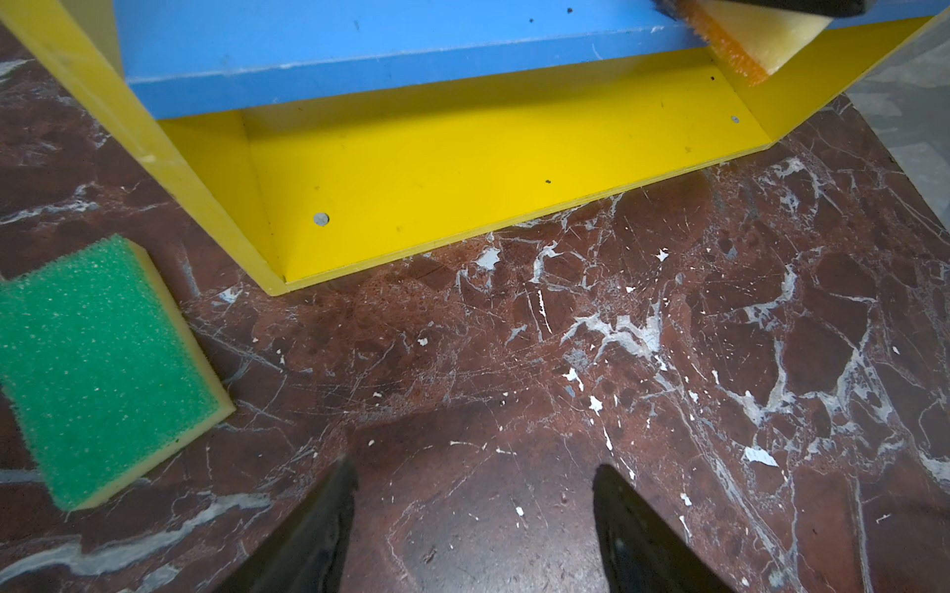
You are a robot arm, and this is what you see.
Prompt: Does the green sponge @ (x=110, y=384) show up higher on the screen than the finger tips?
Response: Yes.

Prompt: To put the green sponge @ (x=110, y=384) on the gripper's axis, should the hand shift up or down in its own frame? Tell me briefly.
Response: It's down in the gripper's frame.

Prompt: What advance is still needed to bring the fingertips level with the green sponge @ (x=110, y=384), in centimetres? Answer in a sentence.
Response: The forward offset of the green sponge @ (x=110, y=384) from the gripper's fingertips along the tool axis is 7.1 centimetres.

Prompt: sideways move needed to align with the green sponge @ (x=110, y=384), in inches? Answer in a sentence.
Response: Centering the tool tip on the green sponge @ (x=110, y=384) calls for a sideways translation of 7.1 inches left.

